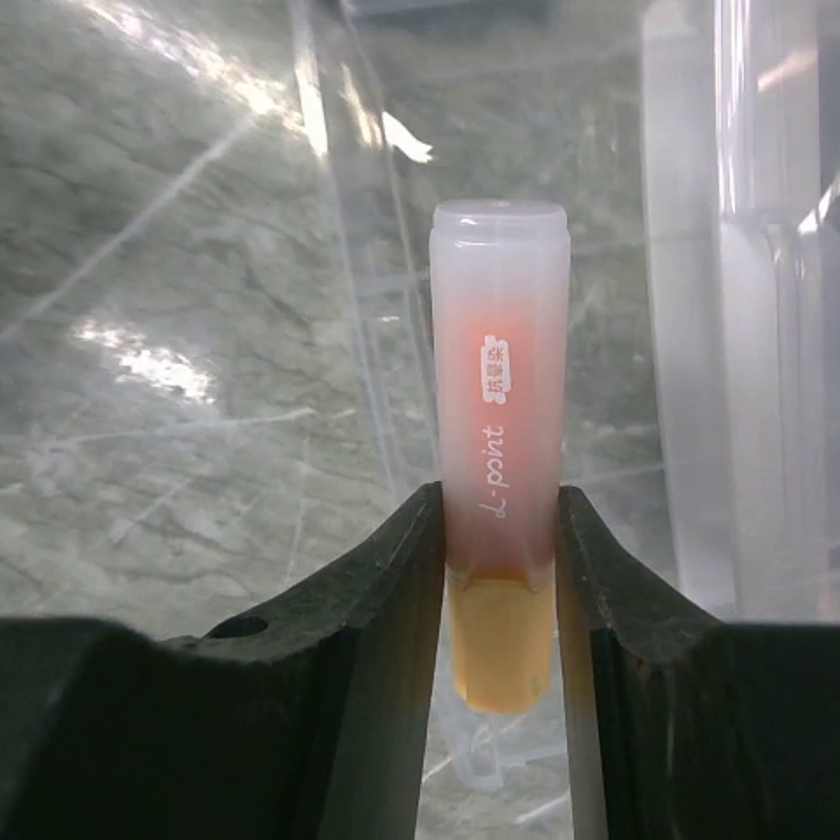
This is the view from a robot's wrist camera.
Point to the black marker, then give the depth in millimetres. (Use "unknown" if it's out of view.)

unknown

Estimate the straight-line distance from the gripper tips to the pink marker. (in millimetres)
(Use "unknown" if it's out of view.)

Approximately 41mm

